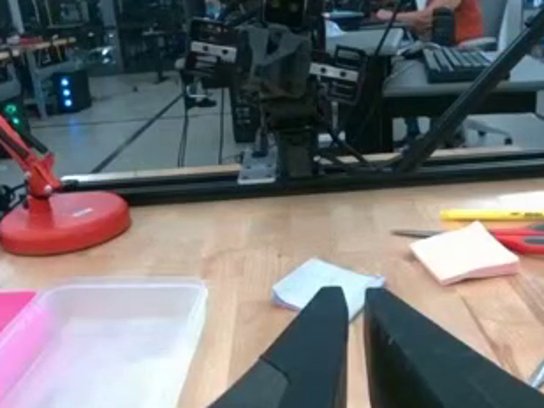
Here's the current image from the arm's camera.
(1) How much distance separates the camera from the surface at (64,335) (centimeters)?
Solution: From the lens, the surface at (64,335) is about 45.5 centimetres away.
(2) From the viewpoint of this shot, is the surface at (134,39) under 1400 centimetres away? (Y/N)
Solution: Y
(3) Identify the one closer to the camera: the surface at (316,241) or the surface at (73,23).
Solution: In this photo, of the surface at (316,241) and the surface at (73,23), the one closer to the camera is the surface at (316,241).
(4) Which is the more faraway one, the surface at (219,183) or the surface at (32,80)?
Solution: Of the surface at (219,183) and the surface at (32,80), the camera is farther from the surface at (32,80).
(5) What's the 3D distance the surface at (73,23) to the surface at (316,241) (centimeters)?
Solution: Going straight from the surface at (73,23) to the surface at (316,241) covers 551.9 centimetres.
